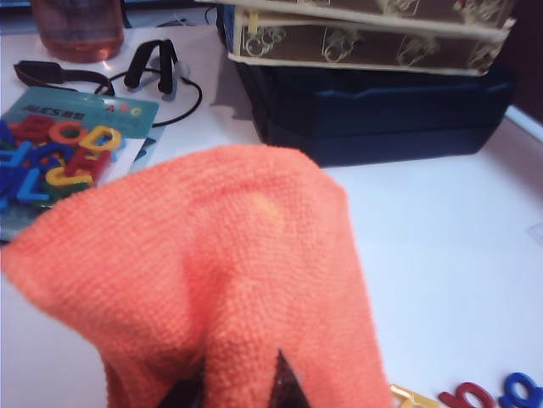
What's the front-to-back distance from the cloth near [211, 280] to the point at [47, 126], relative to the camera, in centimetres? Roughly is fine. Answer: About 24cm.
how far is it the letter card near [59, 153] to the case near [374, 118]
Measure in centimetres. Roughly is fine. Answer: Somewhere around 28cm.
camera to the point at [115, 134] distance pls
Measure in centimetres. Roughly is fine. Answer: The camera is 34cm from the point at [115, 134].
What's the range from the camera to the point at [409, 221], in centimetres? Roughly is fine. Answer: Maybe 37cm.
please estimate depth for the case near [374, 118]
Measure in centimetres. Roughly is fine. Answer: The case near [374, 118] sits about 37cm away.
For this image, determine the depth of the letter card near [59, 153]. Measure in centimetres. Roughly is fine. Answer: About 32cm.
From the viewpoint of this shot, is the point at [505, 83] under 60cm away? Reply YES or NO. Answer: YES.
